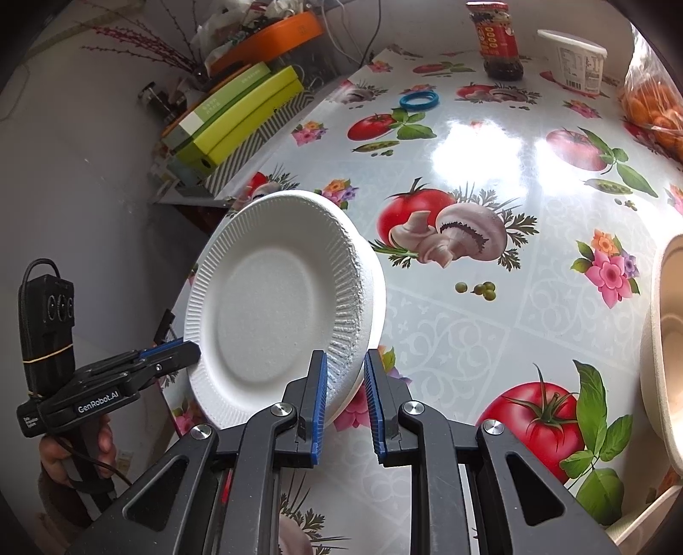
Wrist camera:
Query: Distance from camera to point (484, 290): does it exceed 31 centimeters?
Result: No.
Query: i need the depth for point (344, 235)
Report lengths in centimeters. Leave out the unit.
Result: 13.9
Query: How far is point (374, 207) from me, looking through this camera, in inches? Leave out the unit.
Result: 8.3
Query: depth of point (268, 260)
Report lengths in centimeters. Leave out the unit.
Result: 18.4
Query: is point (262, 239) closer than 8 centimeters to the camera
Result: No.
